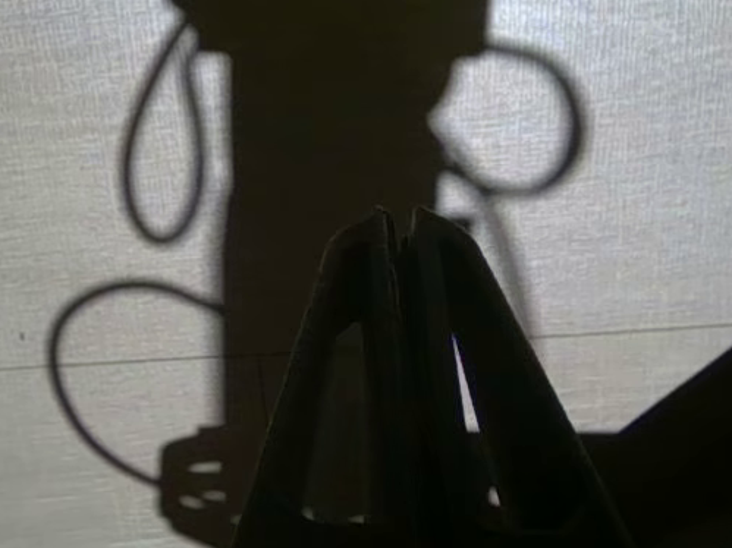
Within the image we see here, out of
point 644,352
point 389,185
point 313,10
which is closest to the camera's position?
point 313,10

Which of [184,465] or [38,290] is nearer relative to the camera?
[38,290]

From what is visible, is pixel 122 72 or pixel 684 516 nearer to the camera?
pixel 122 72

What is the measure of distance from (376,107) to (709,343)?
20.7 centimetres

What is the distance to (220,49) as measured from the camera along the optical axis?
1.395ft

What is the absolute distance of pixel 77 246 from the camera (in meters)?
0.460

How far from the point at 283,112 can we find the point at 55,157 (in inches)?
4.34

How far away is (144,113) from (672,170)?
0.246 metres

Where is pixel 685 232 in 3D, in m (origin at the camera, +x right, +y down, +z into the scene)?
(0.152, -0.020, 0.465)

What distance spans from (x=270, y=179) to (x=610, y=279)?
17.2 cm

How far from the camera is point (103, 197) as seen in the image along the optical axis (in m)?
0.450

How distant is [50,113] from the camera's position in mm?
434

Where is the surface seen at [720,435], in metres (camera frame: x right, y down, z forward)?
(0.184, 0.084, 0.507)

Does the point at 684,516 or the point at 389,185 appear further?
the point at 684,516

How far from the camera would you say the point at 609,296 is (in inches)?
18.81

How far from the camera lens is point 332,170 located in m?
0.449

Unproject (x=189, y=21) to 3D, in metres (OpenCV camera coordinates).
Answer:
(-0.078, -0.112, 0.420)

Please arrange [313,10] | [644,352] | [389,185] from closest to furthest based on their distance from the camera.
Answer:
[313,10] < [389,185] < [644,352]

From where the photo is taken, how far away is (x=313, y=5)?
419 millimetres

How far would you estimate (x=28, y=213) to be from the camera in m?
0.453

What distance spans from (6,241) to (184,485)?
16.3 cm

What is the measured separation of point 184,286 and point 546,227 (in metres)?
0.178

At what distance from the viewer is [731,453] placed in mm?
510
